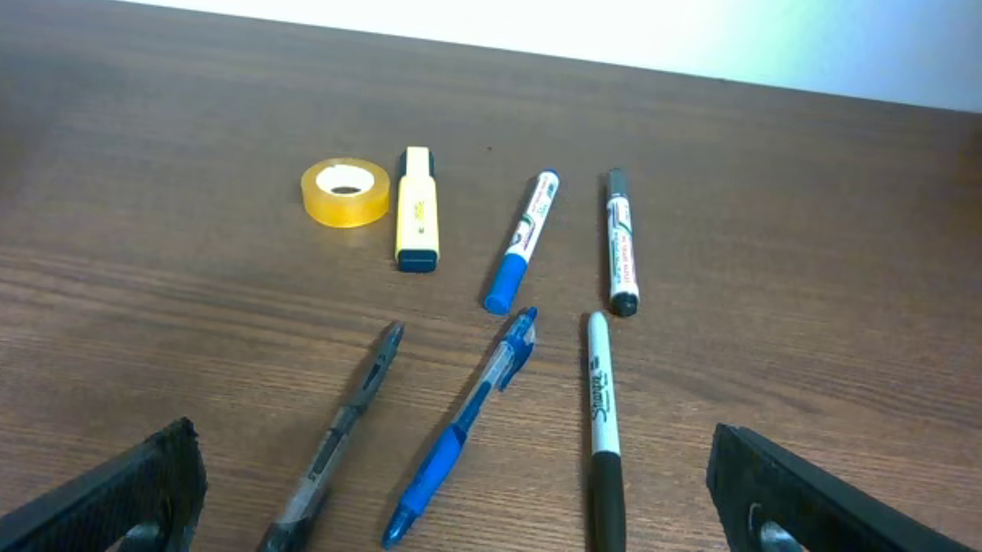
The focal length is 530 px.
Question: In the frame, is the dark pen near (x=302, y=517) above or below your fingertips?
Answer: Below.

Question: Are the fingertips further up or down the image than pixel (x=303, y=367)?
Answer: Down.

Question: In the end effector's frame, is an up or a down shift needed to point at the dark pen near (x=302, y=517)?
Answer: Down.

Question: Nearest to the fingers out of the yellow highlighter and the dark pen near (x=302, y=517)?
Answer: The dark pen.

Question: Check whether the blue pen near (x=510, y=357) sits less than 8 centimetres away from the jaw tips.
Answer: Nope.

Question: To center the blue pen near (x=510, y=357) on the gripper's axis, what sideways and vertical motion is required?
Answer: Right 2.4 centimetres and down 8.6 centimetres.

